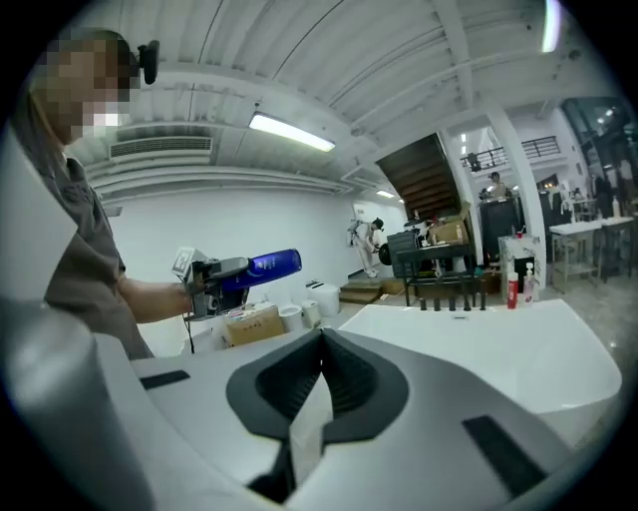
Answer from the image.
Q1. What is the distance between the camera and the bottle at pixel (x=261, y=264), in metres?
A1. Estimated at 0.273 metres.

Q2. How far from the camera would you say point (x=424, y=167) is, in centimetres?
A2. It's about 256.3 centimetres away.

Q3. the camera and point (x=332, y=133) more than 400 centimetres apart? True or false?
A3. false

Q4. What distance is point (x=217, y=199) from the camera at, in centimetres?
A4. It's 201.8 centimetres away.

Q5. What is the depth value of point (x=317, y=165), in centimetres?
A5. 283.9 centimetres, roughly.

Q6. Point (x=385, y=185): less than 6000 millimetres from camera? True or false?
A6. true

